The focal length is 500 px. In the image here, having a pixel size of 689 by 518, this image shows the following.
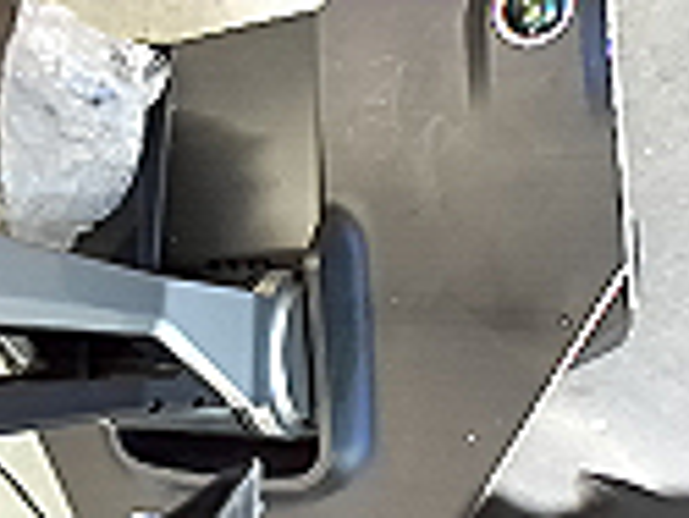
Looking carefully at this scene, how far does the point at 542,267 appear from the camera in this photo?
1.165 feet

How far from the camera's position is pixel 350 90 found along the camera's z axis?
409 mm

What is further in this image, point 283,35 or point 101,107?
point 283,35

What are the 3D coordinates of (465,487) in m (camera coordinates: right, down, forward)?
(0.086, 0.163, 0.354)

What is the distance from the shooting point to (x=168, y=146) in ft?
1.672

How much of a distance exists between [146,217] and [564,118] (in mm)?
379

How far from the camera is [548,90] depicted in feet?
1.179

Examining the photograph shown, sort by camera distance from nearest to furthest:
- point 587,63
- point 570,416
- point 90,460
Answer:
point 587,63 → point 90,460 → point 570,416

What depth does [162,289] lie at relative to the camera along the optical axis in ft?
0.883

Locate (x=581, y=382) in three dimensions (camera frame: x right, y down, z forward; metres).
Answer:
(0.296, 0.155, 0.618)

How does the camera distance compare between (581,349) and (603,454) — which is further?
(603,454)

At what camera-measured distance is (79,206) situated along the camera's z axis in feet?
1.429

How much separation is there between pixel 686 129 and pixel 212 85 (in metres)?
0.531

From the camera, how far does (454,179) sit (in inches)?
14.87

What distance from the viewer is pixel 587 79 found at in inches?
13.84

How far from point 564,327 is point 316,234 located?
0.190m

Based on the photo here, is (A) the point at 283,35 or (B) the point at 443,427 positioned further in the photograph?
(A) the point at 283,35

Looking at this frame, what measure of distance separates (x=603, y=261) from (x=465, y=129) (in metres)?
0.138

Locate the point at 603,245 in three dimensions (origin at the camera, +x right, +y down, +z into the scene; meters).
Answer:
(0.181, -0.010, 0.345)

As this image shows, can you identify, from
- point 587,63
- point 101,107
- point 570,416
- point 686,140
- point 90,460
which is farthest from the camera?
point 570,416

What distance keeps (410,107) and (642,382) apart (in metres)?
0.458

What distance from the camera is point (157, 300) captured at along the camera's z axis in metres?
0.264

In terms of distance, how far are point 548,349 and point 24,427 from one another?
31.2cm
